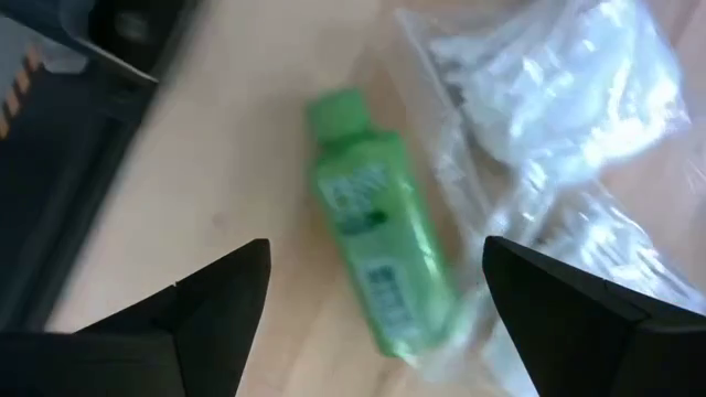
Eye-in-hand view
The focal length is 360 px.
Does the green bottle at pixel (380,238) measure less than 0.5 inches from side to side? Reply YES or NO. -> NO
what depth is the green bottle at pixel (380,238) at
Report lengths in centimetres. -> 12.4 centimetres
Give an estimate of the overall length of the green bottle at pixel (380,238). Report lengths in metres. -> 0.097 metres
